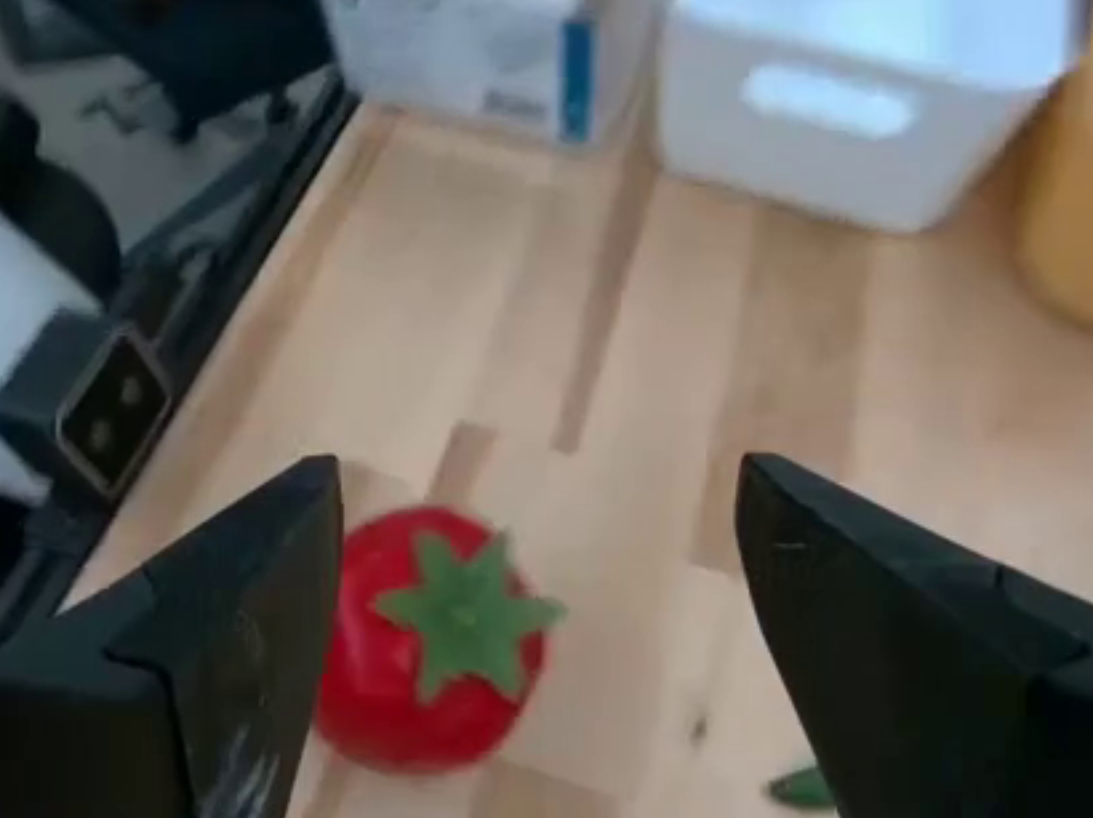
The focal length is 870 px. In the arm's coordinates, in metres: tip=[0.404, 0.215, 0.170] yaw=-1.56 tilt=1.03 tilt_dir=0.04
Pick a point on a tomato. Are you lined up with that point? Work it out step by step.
Tomato: at (435, 659)
Where the gripper would land if lowered straight down: (535, 789)
Offset right in the picture ≈ -0.024 m
Offset up in the picture ≈ 0.015 m
Picture right, in the arm's axes = (cos(yaw), sin(yaw)) = (cos(-1.56), sin(-1.56)) = (0.011, -1.000)
Picture up, in the arm's axes = (-sin(yaw), cos(yaw)) = (1.000, 0.011)
Move = offset right × picture right + offset up × picture up = -0.024 × (0.011, -1.000) + 0.015 × (1.000, 0.011) = (0.015, 0.024) m
Target = tip + move = (0.404, 0.215) + (0.015, 0.024) = (0.419, 0.239) m
Length of the move = √(0.015² + 0.024²) = 0.028 m
Lined up (within 0.02 m)? 0.028 ≥ 0.02, so no
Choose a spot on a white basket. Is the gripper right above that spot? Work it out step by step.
White basket: at (873, 11)
Where the gripper would land if lowered straight down: (535, 789)
Offset right in the picture ≈ 0.186 m
Offset up in the picture ≈ 0.352 m
Picture right, in the arm's axes = (cos(yaw), sin(yaw)) = (cos(-1.56), sin(-1.56)) = (0.011, -1.000)
Picture up, in the arm's axes = (-sin(yaw), cos(yaw)) = (1.000, 0.011)
Move = offset right × picture right + offset up × picture up = 0.186 × (0.011, -1.000) + 0.352 × (1.000, 0.011) = (0.354, -0.182) m
Target = tip + move = (0.404, 0.215) + (0.354, -0.182) = (0.758, 0.033) m
Length of the move = √(0.354² + (-0.182)²) = 0.398 m
Lined up (within 0.02 m)? 0.398 ≥ 0.02, so no
